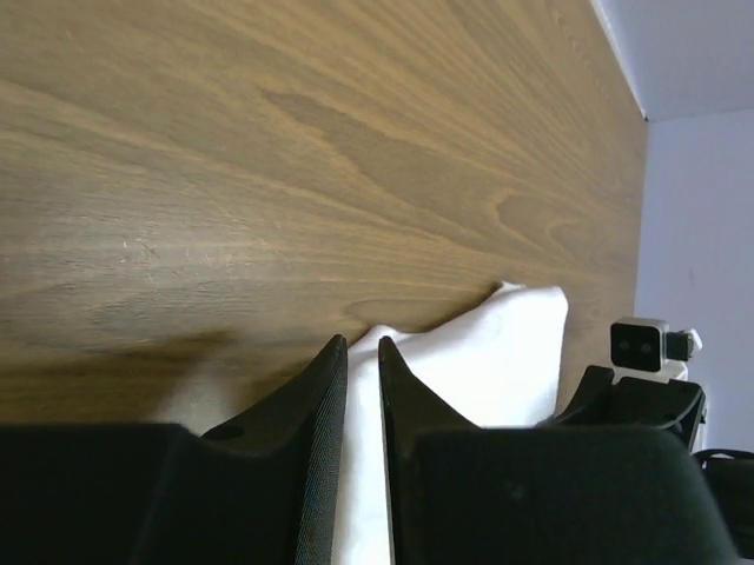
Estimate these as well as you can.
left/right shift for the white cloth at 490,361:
Right 7 centimeters
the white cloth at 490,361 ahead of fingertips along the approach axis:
5 centimeters
